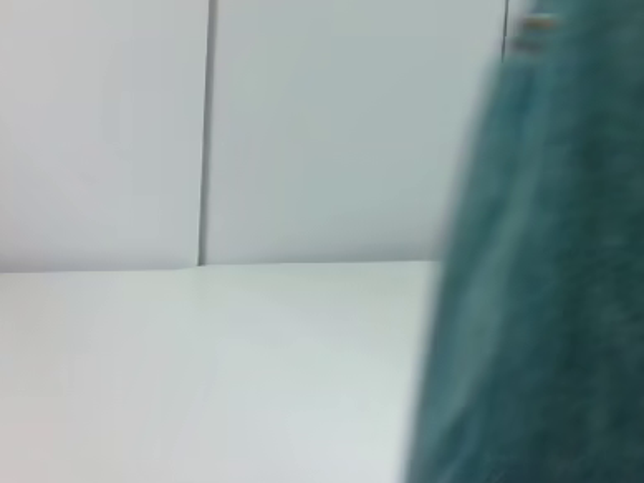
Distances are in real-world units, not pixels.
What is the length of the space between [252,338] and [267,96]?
15.15 inches

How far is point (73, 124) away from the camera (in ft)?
3.28

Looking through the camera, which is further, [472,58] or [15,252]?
[472,58]

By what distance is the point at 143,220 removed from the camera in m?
1.04

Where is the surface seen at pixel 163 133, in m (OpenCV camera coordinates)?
(-0.164, -0.112, 1.039)

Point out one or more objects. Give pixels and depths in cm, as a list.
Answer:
- pale panelled wall (50,38): 97.8 cm

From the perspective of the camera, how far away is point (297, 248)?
3.691ft

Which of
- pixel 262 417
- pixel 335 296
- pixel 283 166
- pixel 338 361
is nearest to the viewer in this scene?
pixel 262 417

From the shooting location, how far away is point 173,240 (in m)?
1.06

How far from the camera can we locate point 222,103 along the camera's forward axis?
1.06m

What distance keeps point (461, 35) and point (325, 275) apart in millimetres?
344

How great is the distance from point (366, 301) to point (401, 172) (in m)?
0.28

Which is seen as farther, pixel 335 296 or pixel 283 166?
pixel 283 166

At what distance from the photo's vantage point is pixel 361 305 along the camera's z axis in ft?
2.99

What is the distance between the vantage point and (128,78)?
1015mm

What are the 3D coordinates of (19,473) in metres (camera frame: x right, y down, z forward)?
(-0.146, 0.112, 0.491)

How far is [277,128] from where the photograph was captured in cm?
109.3

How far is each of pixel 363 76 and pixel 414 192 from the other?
0.15 meters
